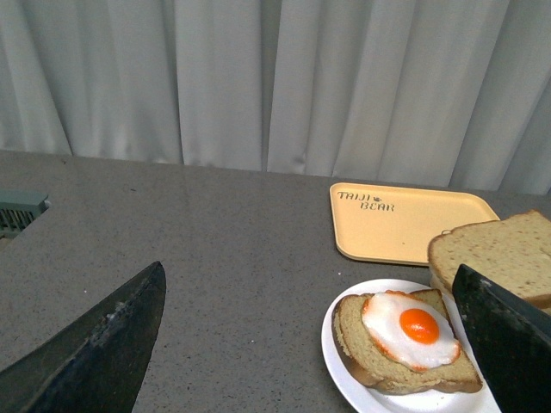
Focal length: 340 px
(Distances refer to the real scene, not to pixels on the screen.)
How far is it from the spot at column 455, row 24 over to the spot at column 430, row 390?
56.2 cm.

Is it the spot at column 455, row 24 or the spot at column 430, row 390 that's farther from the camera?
The spot at column 455, row 24.

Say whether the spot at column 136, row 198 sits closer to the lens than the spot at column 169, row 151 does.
Yes.

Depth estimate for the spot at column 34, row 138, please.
76.4 cm.

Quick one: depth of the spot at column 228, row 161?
76.0 cm.

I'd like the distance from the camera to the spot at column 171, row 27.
62.6 cm.

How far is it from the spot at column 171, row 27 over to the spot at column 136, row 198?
32.3 cm.

